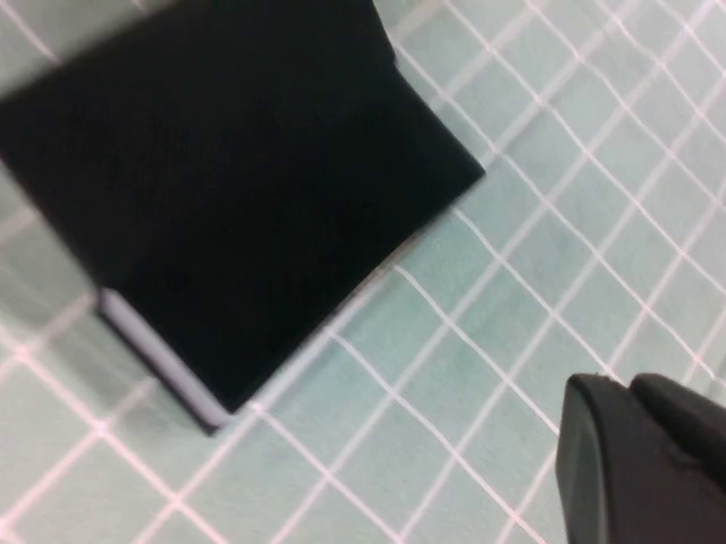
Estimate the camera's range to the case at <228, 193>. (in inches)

10.3

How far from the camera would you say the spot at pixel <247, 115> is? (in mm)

264

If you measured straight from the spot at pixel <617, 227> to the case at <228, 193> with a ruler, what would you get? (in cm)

22.9

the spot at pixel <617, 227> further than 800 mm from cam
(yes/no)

no

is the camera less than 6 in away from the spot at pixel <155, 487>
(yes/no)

no

